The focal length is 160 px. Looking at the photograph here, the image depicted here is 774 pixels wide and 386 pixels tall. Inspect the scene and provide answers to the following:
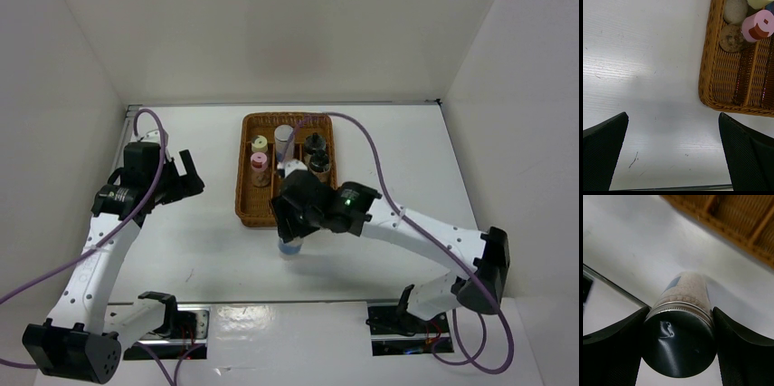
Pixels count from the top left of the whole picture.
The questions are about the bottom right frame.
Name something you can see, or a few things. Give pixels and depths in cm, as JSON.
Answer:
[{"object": "black-capped bottle", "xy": [683, 288], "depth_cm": 15.6}]

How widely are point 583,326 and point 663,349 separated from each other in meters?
0.400

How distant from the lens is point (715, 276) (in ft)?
1.034

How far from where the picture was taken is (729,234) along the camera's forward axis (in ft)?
0.779

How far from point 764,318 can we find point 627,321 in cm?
29.8

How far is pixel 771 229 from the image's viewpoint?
26.3 cm

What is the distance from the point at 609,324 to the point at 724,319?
36.7 cm

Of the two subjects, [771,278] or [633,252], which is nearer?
[771,278]

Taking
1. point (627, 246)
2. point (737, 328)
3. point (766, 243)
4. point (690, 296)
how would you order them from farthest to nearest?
point (627, 246) > point (766, 243) > point (690, 296) > point (737, 328)

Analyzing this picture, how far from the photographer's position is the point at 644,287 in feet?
1.181

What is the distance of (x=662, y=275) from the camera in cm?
34.2

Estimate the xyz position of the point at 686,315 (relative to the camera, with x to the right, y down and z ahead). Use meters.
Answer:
(0.006, 0.017, 0.107)

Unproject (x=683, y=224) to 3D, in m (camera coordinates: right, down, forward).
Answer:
(0.010, -0.130, 0.306)

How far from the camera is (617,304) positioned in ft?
1.252

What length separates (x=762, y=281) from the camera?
296 mm

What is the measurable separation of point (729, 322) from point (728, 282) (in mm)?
227

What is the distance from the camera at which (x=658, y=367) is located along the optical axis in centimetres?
11.8

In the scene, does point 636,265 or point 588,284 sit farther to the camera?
point 588,284
